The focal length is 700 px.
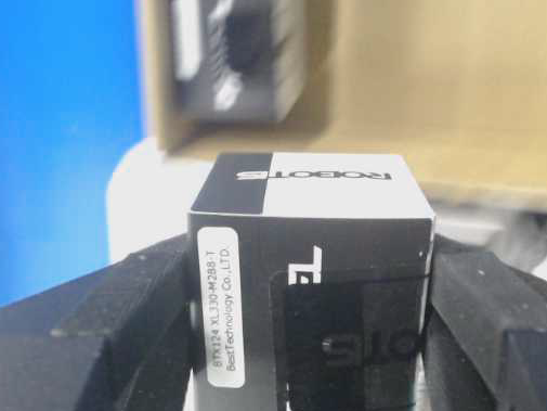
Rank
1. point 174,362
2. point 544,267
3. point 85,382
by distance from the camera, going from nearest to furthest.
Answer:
point 85,382, point 174,362, point 544,267

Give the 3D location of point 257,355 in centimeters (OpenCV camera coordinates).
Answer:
(-0.3, 3.0, 14.0)

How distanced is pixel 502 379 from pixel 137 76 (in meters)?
0.31

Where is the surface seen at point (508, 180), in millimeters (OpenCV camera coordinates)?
(101, -11, 301)

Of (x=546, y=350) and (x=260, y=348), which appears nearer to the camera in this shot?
(x=546, y=350)

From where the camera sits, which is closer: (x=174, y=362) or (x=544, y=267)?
(x=174, y=362)

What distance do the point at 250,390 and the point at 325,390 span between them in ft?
0.05

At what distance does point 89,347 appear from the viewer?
0.287 ft

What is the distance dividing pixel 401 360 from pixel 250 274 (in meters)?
0.04

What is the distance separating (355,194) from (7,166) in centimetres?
32.4

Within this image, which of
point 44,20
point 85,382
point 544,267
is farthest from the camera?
point 44,20

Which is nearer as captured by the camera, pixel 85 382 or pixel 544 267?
pixel 85 382

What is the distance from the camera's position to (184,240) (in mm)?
141

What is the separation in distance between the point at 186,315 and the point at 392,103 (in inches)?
9.57

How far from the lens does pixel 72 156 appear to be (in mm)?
404

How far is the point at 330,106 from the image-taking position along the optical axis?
0.36 m

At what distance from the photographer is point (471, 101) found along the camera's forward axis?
0.35 metres

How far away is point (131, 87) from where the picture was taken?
38.1 centimetres

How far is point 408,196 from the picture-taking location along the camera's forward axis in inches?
5.54

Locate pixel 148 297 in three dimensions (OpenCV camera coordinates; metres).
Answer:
(-0.019, 0.014, 0.109)

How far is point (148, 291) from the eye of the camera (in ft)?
0.36

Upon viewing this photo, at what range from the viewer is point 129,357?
10.1 centimetres

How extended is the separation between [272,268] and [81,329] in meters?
0.05
